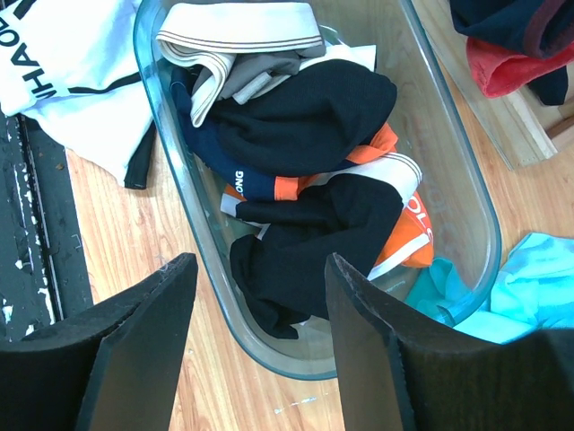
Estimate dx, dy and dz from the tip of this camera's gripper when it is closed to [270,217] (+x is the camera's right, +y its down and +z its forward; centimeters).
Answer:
(-0.4, -1.7, 16.6)

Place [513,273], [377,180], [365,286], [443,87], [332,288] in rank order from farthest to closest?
1. [513,273]
2. [443,87]
3. [377,180]
4. [332,288]
5. [365,286]

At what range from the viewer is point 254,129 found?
311 millimetres

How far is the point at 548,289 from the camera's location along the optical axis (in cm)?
42.2

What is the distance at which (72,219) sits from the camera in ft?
1.203

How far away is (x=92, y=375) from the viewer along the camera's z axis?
0.216ft

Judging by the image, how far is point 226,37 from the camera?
0.294 metres

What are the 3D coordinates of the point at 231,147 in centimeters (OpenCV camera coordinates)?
(-4.5, -5.5, 31.3)

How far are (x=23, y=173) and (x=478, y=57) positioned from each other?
1.425 ft

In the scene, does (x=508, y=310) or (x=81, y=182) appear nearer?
(x=81, y=182)

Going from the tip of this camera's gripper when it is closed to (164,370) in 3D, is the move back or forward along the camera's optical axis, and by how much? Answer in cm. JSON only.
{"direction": "back", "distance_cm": 4.3}

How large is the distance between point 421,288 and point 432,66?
0.215 meters

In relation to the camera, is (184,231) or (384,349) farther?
(184,231)

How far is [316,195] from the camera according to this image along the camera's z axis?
13.32 inches

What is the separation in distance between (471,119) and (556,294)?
213 mm

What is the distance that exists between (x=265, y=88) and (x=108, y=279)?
9.01 inches

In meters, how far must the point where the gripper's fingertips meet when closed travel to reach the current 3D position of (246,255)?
0.178

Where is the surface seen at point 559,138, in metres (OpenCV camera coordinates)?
(0.279, -0.079, 0.400)

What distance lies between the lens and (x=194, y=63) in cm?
31.3

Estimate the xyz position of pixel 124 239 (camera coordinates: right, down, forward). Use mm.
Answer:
(-157, 23, 367)

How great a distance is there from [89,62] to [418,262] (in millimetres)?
348

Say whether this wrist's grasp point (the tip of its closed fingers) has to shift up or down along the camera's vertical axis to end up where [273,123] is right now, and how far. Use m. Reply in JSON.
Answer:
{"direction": "up", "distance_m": 0.093}

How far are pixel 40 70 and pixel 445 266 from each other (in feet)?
1.361

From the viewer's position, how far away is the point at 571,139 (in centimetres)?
40.3

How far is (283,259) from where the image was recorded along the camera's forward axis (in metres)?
0.295

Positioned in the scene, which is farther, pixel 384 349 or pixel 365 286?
pixel 365 286

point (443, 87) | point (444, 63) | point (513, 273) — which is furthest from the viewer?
point (444, 63)
